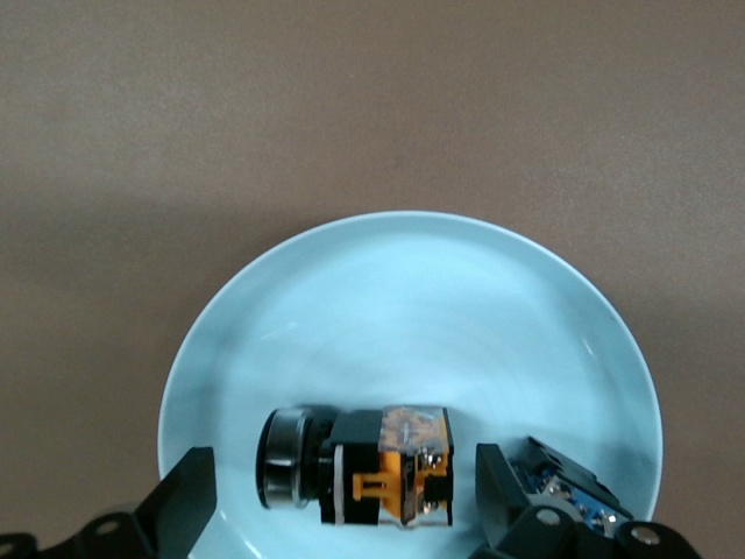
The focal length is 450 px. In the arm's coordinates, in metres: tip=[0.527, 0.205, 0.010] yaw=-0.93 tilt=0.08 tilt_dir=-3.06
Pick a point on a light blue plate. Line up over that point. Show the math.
Light blue plate: pixel (406, 303)
Going straight down, the gripper lands at: (348, 455)
Offset right in the picture ≈ 0.023 m
Offset up in the picture ≈ 0.053 m
Picture right, in the arm's axes = (cos(yaw), sin(yaw)) = (cos(-0.93), sin(-0.93)) = (0.598, -0.802)
Picture up, in the arm's axes = (-sin(yaw), cos(yaw)) = (0.802, 0.598)
Move = offset right · picture right + offset up · picture up = 0.023 · (0.598, -0.802) + 0.053 · (0.802, 0.598) = (0.056, 0.013) m
New position = tip + move = (0.527, 0.205) + (0.056, 0.013) = (0.583, 0.218) m
Length of the move = √(0.056² + 0.013²) = 0.057 m
Lined up already (within 0.02 m)? 0.057 ≥ 0.02, so no
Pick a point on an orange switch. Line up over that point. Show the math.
Orange switch: pixel (362, 467)
Going straight down, the gripper lands at: (348, 455)
Offset right in the picture ≈ 0.007 m
Offset up in the picture ≈ 0.005 m (measured parallel to the ground, though from here the point appears below the landing spot)
Picture right, in the arm's axes = (cos(yaw), sin(yaw)) = (cos(-0.93), sin(-0.93)) = (0.598, -0.802)
Picture up, in the arm's axes = (-sin(yaw), cos(yaw)) = (0.802, 0.598)
Move = offset right · picture right + offset up · picture up = 0.007 · (0.598, -0.802) + 0.005 · (0.802, 0.598) = (0.008, -0.003) m
New position = tip + move = (0.527, 0.205) + (0.008, -0.003) = (0.535, 0.202) m
Length of the move = √(0.008² + (-0.003)²) = 0.009 m
Lined up already (within 0.02 m)? 0.009 < 0.02, so yes
